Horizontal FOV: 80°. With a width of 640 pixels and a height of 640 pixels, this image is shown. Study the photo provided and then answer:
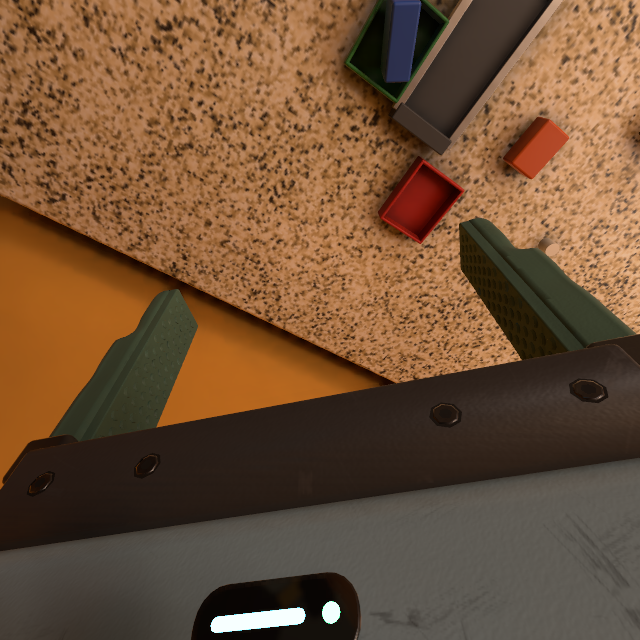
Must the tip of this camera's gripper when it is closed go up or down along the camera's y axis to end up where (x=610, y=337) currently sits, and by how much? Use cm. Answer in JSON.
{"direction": "down", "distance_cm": 2.0}

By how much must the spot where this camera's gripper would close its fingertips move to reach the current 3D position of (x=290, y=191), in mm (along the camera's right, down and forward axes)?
(-40, -160, 369)

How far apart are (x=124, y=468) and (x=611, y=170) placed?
2.174 ft

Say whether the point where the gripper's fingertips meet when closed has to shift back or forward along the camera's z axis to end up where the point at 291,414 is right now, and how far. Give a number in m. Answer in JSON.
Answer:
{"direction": "back", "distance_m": 0.086}

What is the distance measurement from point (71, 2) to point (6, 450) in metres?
0.472

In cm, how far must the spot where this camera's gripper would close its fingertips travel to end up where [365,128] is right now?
40.1

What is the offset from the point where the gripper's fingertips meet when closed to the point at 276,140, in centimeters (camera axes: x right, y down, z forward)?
(-5.5, -21.3, 33.2)

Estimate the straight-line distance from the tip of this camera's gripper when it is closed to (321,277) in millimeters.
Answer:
450

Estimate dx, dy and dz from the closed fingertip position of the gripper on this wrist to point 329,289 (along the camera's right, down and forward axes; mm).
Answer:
(16, -33, 460)

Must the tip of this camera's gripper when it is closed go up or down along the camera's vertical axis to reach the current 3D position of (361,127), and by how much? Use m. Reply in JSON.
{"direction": "up", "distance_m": 0.226}

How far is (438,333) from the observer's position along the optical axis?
0.668 m

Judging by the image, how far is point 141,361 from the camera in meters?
0.119

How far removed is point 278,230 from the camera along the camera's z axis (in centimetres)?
55.3

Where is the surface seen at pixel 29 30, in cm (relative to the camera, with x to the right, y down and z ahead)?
(-31.8, -31.7, 41.6)

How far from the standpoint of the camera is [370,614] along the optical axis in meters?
0.040

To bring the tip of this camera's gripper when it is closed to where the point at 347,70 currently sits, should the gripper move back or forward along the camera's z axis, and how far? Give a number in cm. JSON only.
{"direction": "forward", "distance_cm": 29.1}

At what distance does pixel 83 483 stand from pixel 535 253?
12.2 centimetres

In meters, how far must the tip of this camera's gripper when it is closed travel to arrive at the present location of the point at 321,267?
0.442

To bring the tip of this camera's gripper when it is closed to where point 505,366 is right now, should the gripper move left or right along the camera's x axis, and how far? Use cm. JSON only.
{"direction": "right", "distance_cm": 3.2}

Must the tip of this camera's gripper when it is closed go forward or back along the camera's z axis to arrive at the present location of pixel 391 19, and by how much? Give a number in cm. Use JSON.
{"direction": "forward", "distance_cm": 21.8}
